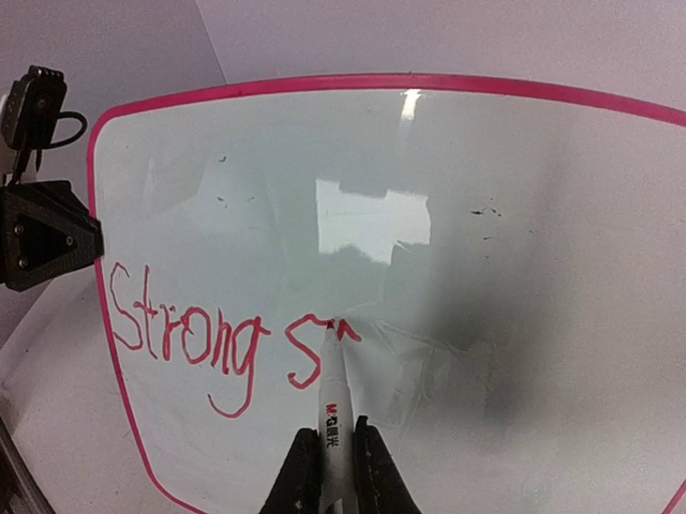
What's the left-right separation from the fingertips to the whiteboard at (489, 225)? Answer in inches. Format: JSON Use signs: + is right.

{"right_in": 2.1}

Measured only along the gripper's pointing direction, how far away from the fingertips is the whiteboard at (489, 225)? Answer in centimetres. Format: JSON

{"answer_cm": 5.6}

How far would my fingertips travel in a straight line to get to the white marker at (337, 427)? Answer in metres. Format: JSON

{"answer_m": 0.010}

